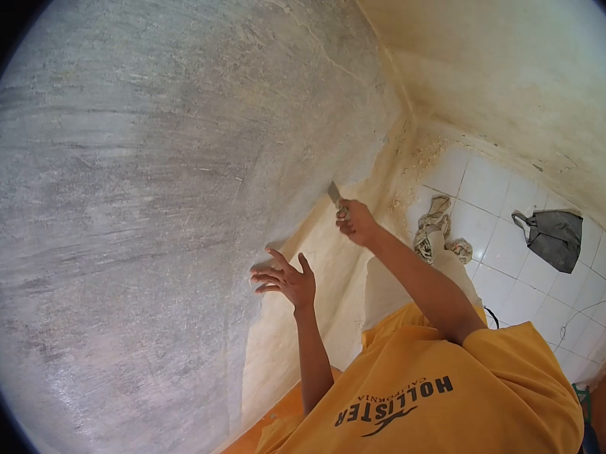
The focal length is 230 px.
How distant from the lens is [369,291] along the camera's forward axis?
0.78m

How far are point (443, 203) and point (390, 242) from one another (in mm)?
1024

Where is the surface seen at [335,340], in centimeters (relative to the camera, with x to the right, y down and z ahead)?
(23.9, 88.8, 165.6)

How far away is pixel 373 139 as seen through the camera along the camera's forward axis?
0.76 meters

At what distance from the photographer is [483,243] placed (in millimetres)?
1087

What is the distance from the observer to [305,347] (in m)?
0.47

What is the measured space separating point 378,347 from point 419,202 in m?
1.10

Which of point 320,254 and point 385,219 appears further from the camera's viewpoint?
point 385,219

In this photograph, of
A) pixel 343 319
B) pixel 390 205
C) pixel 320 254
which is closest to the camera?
pixel 320 254

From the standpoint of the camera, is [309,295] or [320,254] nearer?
[309,295]

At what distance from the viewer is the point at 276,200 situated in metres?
0.46

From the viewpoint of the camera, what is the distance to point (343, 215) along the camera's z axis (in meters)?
0.53

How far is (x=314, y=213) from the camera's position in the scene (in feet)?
2.07

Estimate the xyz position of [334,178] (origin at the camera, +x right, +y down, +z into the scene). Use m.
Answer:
(0.088, -0.136, 0.639)

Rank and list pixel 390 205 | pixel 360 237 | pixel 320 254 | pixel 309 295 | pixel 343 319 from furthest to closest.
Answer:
pixel 343 319, pixel 390 205, pixel 320 254, pixel 309 295, pixel 360 237

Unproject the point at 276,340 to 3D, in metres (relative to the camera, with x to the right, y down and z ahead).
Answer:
(-0.106, 0.423, 0.797)

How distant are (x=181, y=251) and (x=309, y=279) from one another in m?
0.32

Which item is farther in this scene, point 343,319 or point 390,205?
point 343,319

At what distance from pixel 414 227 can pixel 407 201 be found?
0.538 ft

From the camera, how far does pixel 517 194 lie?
92.7 cm

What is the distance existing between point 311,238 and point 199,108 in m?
0.50

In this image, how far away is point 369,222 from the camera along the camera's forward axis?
453 millimetres

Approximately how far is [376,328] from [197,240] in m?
0.49
